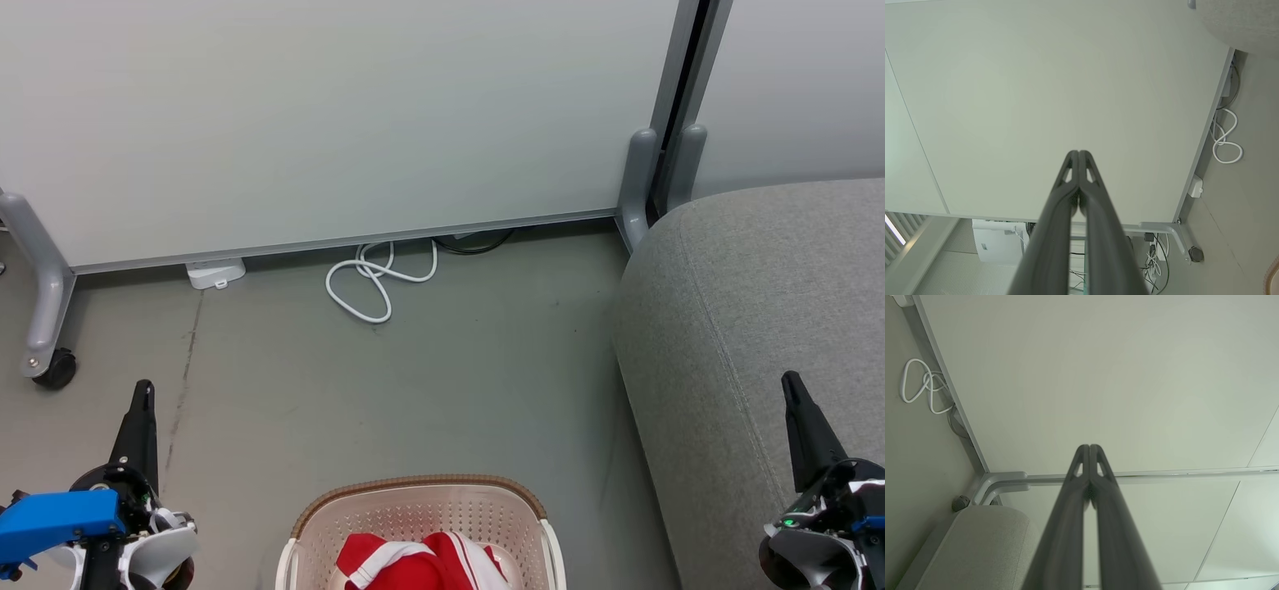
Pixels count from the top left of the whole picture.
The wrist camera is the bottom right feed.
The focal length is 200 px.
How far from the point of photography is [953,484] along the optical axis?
80.4cm

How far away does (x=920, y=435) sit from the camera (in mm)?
656

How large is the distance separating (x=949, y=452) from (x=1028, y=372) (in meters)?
0.44

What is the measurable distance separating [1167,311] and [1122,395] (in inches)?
11.02

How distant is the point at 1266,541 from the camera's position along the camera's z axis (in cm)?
114.0

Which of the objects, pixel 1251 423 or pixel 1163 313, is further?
pixel 1251 423

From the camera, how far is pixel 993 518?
632mm

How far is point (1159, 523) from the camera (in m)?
1.06

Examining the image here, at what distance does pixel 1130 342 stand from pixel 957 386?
0.59 meters

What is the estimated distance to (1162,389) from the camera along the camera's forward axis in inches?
26.51

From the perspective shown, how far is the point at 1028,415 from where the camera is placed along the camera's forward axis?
2.469 ft

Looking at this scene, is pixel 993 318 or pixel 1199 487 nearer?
pixel 993 318

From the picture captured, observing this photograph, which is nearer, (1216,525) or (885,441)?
(885,441)

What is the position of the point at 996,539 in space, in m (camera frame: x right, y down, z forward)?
(-0.236, 0.268, 0.572)

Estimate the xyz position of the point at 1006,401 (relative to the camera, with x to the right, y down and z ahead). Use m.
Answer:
(-0.267, -0.146, 0.725)

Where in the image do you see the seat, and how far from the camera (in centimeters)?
(984, 549), 54.6 centimeters

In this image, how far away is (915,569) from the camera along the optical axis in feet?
1.70

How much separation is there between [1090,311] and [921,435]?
65.1 centimetres
